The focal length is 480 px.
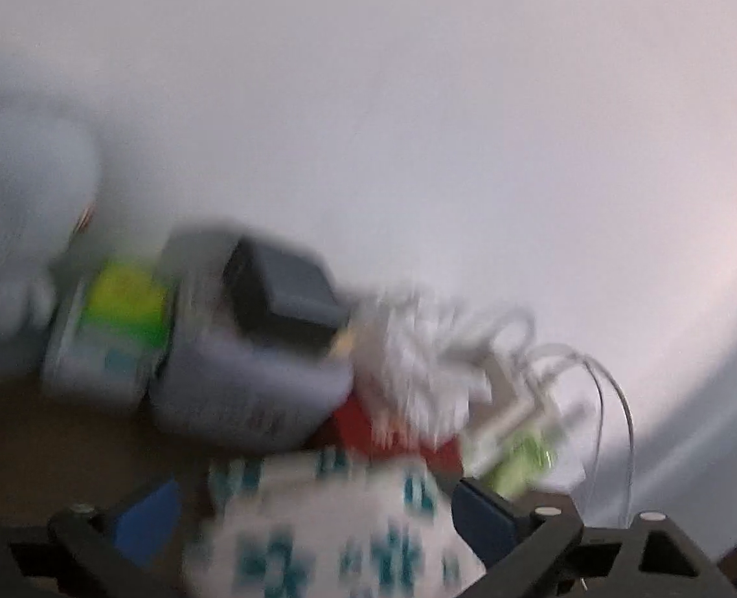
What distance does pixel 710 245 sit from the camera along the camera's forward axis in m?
0.389

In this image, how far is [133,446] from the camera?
22.1 centimetres

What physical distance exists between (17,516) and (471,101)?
31.9 centimetres

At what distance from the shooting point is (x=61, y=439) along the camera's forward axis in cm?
19.6

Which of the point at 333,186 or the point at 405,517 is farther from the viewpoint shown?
the point at 333,186

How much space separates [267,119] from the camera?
0.793ft

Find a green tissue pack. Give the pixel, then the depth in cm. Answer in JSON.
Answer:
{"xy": [123, 304], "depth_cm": 23.2}

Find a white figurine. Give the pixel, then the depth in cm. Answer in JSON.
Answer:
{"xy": [13, 226], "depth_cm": 16.3}

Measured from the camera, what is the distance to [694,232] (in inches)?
14.71

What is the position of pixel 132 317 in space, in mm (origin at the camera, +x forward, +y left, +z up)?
(231, 123, -7)

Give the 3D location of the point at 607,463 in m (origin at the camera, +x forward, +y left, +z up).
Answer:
(0.623, -0.364, -0.230)

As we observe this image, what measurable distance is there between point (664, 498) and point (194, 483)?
103.9cm

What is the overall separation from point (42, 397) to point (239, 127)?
17.8cm

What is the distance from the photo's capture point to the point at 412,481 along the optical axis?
0.766 feet

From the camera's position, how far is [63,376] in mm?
212

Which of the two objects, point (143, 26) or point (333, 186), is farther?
point (333, 186)

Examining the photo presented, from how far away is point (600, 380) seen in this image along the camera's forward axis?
1.570ft

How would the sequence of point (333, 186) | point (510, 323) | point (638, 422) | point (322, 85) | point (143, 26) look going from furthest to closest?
point (638, 422) > point (510, 323) > point (333, 186) > point (322, 85) > point (143, 26)

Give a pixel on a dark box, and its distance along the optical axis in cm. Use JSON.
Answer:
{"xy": [278, 291], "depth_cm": 24.0}

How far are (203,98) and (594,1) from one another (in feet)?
0.787
